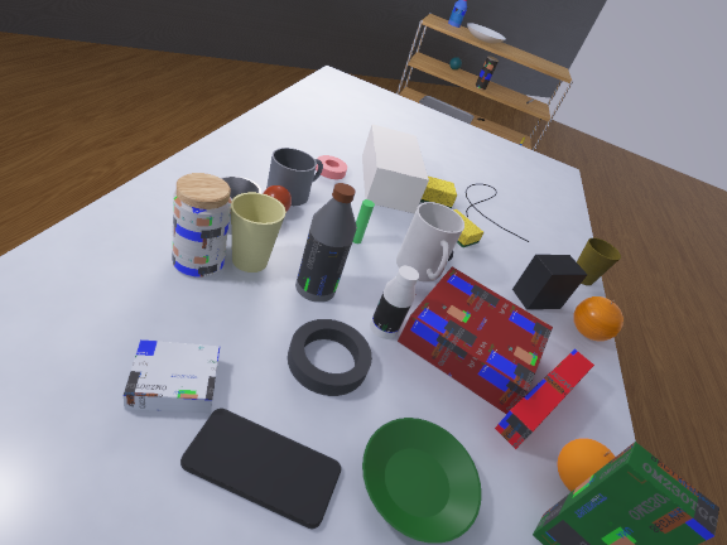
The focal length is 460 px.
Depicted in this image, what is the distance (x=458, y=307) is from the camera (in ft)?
2.332

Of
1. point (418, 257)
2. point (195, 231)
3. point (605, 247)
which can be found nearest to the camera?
point (195, 231)

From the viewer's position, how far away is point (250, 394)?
22.42 inches

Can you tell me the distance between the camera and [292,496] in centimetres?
48.5

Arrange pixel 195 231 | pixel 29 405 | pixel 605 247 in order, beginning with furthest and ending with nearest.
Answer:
pixel 605 247 > pixel 195 231 > pixel 29 405

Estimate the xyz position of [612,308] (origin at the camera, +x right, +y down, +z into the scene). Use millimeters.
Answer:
(440, 63, 804)

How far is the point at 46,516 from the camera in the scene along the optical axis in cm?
42.2

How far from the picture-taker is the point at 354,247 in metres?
0.851

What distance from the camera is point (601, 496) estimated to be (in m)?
0.453

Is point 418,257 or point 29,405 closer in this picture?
point 29,405

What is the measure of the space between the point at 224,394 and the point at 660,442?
184.5cm

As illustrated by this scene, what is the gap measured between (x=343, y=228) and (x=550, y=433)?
1.358ft

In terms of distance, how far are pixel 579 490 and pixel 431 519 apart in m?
0.164

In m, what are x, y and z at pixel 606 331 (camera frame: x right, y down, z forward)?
(0.425, 0.103, 0.797)

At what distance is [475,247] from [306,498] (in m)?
0.637

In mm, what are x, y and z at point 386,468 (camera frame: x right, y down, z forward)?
(28, 230, 541)

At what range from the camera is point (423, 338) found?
673 millimetres

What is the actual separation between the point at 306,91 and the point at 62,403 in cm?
109.0

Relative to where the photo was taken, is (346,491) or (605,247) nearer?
(346,491)

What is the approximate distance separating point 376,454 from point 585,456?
25.8 cm

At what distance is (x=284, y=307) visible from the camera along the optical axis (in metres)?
0.693

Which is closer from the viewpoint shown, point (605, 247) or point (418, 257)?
point (418, 257)

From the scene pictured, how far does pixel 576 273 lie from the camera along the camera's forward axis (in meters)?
0.826
